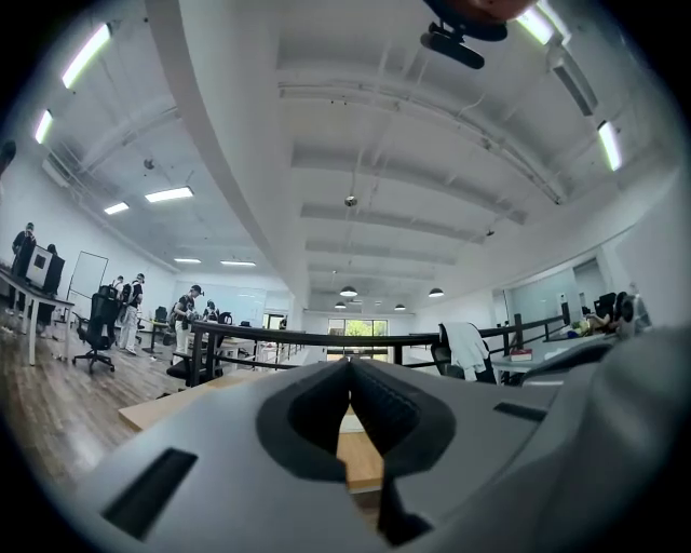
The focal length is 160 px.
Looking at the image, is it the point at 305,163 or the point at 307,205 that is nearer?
the point at 305,163

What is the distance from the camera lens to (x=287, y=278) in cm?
353.3

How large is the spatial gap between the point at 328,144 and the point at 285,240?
1.841 meters

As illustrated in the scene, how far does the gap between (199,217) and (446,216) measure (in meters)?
6.279

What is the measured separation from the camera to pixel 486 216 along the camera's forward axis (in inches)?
124.77

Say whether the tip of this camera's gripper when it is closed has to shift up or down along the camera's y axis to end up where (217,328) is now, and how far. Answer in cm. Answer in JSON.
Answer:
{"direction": "down", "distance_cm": 32.8}

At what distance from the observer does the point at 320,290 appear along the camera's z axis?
631.1cm

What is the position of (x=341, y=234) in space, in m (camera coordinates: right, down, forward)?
(-0.116, -1.129, 4.354)

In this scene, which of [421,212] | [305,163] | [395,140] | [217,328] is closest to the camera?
[217,328]

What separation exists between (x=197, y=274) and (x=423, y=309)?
8713mm

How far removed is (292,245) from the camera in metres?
3.468

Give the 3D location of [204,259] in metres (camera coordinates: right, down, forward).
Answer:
(-5.045, -0.585, 4.714)

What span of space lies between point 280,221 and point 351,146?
167.7 centimetres

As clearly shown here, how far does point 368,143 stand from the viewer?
2072 millimetres

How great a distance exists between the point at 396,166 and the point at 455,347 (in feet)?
9.211

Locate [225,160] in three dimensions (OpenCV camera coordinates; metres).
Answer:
(-0.943, -0.906, 0.932)

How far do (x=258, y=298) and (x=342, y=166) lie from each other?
467.9cm

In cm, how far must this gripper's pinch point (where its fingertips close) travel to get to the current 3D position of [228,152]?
161.2

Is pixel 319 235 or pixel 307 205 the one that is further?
pixel 319 235

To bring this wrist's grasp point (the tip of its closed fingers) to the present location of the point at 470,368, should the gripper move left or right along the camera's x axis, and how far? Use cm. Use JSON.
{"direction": "right", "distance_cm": 76.2}

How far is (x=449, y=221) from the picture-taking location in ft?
11.974

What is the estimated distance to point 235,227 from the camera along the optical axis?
376.1 centimetres

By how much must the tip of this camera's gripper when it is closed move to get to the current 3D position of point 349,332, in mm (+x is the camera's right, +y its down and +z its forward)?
(115, 2043, 5761)

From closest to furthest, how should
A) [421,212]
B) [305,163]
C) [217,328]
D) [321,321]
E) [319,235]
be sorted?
[217,328]
[305,163]
[421,212]
[319,235]
[321,321]

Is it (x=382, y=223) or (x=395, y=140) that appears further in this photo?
(x=382, y=223)

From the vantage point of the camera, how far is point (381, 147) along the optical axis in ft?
6.936

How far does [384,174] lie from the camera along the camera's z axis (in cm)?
250.3
